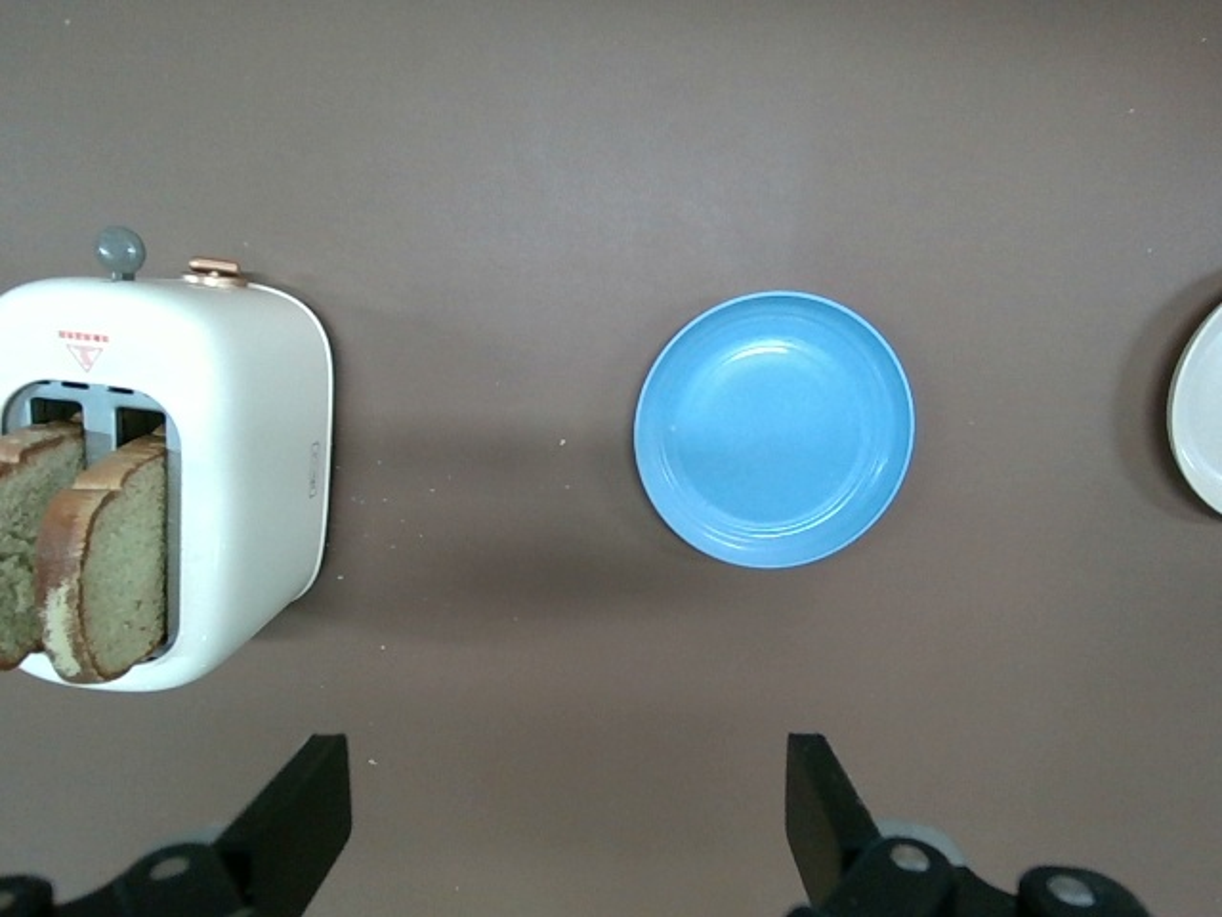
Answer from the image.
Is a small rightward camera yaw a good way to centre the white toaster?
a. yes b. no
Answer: b. no
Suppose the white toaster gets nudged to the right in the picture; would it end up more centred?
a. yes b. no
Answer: a. yes
